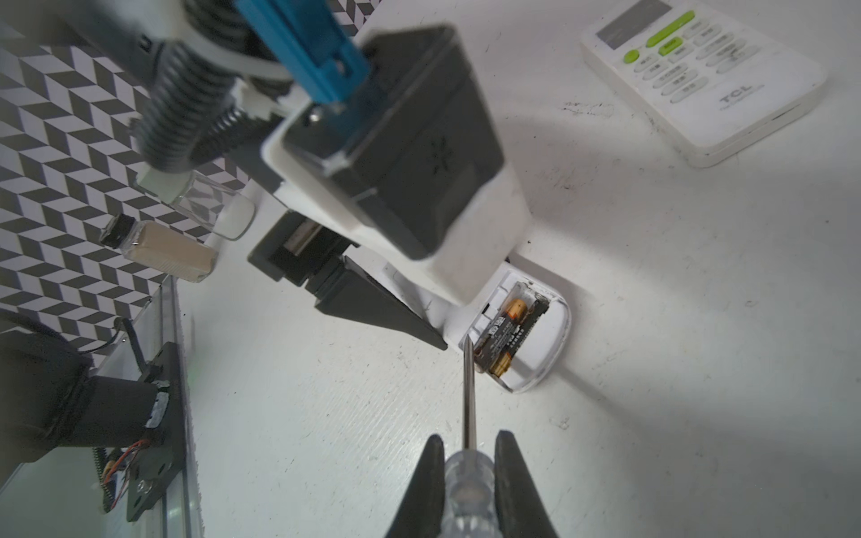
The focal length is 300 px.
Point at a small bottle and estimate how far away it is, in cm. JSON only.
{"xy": [148, 241], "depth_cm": 39.5}
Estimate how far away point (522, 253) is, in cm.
18.6
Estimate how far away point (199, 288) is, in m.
0.443
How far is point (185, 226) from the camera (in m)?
0.553
